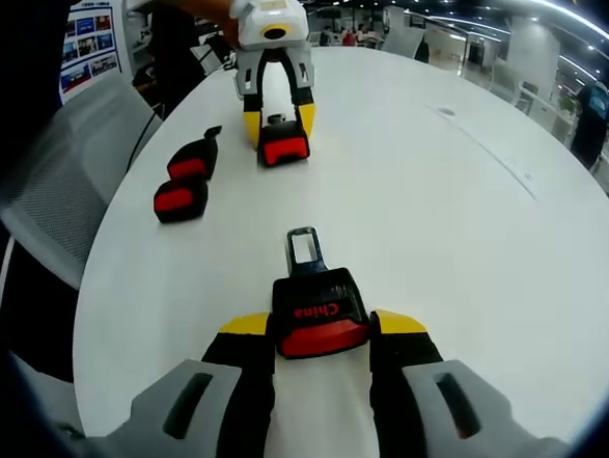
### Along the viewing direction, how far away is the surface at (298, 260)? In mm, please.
Approximately 153 mm.

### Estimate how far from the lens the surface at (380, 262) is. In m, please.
It's 0.147 m away.

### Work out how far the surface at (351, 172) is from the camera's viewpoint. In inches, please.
Estimated at 8.4 in.

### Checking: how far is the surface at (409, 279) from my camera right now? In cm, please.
Estimated at 13.6 cm.

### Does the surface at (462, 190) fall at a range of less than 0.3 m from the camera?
Yes.

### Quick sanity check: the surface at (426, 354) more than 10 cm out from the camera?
No.

